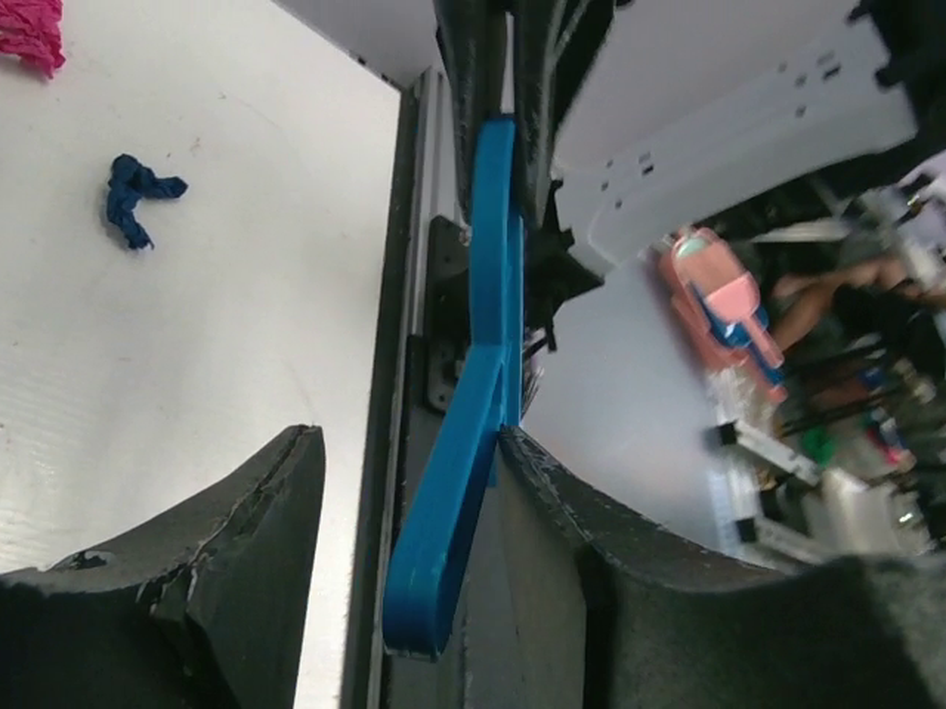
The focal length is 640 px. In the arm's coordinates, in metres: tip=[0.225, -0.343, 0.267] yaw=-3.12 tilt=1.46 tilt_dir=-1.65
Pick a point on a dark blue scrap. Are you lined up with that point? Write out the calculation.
Dark blue scrap: pixel (133, 183)
Where the gripper would land if lowered straight down: (422, 439)
Gap right in the picture ≈ -0.040 m
Gap up in the picture ≈ 0.232 m
Picture right, in the arm's axes = (cos(yaw), sin(yaw)) = (cos(-3.12), sin(-3.12)) = (-1.000, -0.022)
Picture up, in the arm's axes = (-sin(yaw), cos(yaw)) = (0.022, -1.000)
Move = gap right × picture right + gap up × picture up = -0.040 × (-1.000, -0.022) + 0.232 × (0.022, -1.000) = (0.045, -0.231) m
Target = tip + move = (0.225, -0.343) + (0.045, -0.231) = (0.270, -0.574) m
Length of the move = √(0.045² + (-0.231)²) = 0.235 m
Lined up (within 0.02 m)? 0.235 ≥ 0.02, so no
